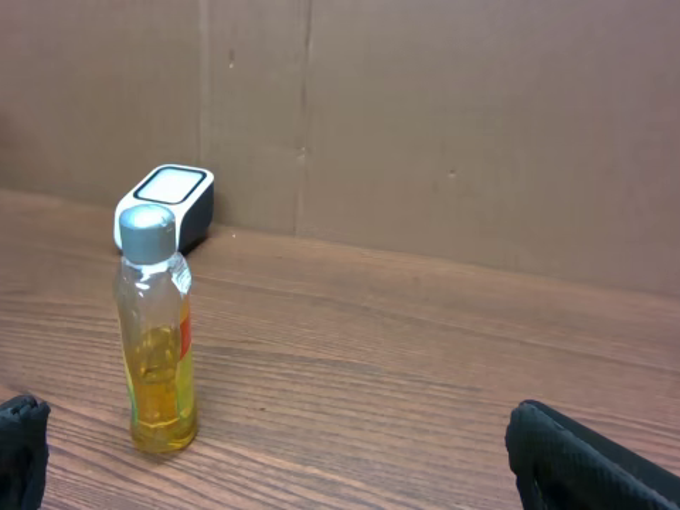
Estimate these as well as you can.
Which direction, right or left, do you sweep the bottle located at (153, 282) to get it farther from the gripper, as the camera sees it?
=> left
Does the right side of the frame lie nearer to the silver cap located at (146, 220) than the left side does?
=> no
